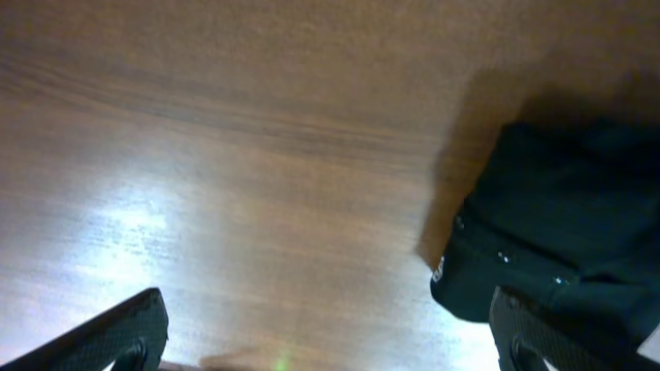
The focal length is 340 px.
**Question:** Is a small leftward camera yaw a good way to centre the black garment at (555, 233)?
**Answer:** no

**Question:** Which of left or right would make the claim 'the small white logo at (440, 266) isn't on the gripper's ___' the truth, judging by the camera view?
**Answer:** left

